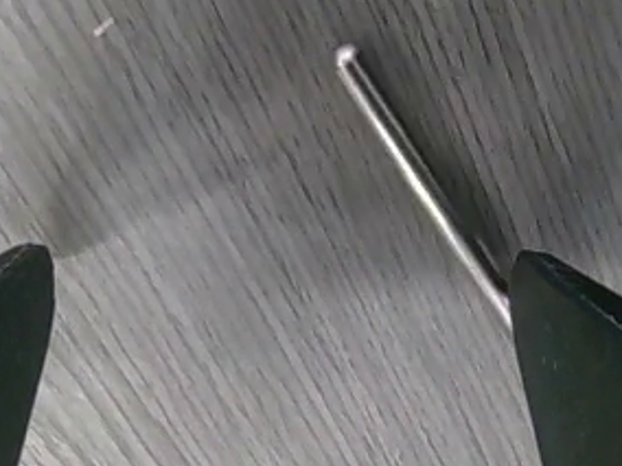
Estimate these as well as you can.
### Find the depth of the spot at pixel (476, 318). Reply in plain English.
6.5 in.

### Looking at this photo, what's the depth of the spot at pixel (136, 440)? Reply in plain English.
I'd say 7.0 in.

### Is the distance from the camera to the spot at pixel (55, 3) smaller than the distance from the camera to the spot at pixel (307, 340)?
yes

